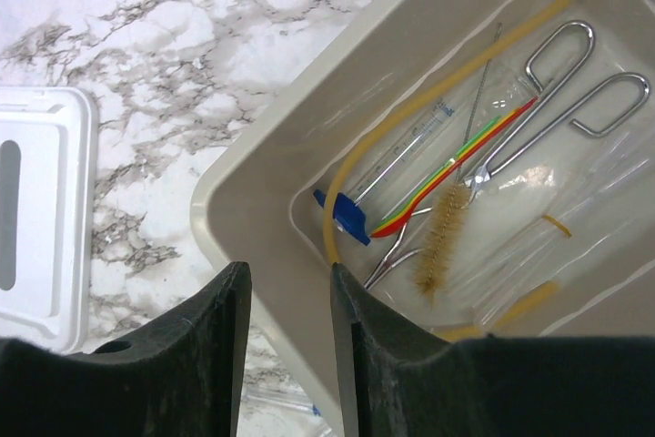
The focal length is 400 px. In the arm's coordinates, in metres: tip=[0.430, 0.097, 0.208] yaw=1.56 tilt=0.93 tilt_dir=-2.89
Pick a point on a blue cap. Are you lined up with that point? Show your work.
Blue cap: at (347, 213)
Where the gripper would land, going straight down: (367, 246)
Error right in the image ≈ -0.012 m
Error up in the image ≈ 0.026 m
Image right, in the arm's axes = (cos(yaw), sin(yaw)) = (cos(1.56), sin(1.56)) = (0.011, 1.000)
Image up, in the arm's axes = (-sin(yaw), cos(yaw)) = (-1.000, 0.011)
Move = error right · image right + error up · image up = -0.012 · (0.011, 1.000) + 0.026 · (-1.000, 0.011) = (-0.026, -0.012) m
Goal = tip + move = (0.430, 0.097) + (-0.026, -0.012) = (0.404, 0.085) m
Distance to move = √((-0.026)² + (-0.012)²) = 0.029 m
Lined up (within 0.02 m)? 0.029 ≥ 0.02, so no
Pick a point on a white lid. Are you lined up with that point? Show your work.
White lid: at (24, 129)
Where the gripper would land, going straight down: (367, 246)
Error right in the image ≈ -0.379 m
Error up in the image ≈ 0.123 m
Image right, in the arm's axes = (cos(yaw), sin(yaw)) = (cos(1.56), sin(1.56)) = (0.011, 1.000)
Image up, in the arm's axes = (-sin(yaw), cos(yaw)) = (-1.000, 0.011)
Move = error right · image right + error up · image up = -0.379 · (0.011, 1.000) + 0.123 · (-1.000, 0.011) = (-0.127, -0.378) m
Goal = tip + move = (0.430, 0.097) + (-0.127, -0.378) = (0.303, -0.281) m
Distance to move = √((-0.127)² + (-0.378)²) = 0.399 m
Lined up (within 0.02 m)? 0.399 ≥ 0.02, so no
